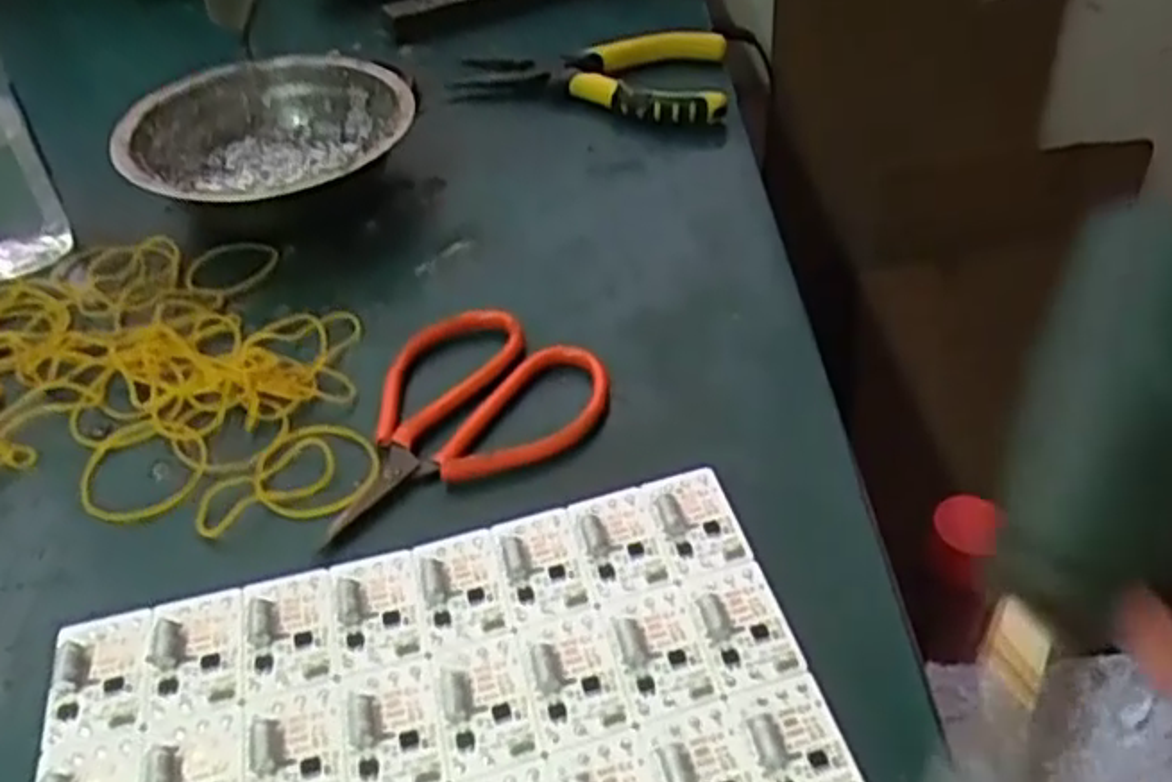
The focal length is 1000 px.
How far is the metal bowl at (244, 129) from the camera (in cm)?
46.4
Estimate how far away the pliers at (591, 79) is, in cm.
50.3
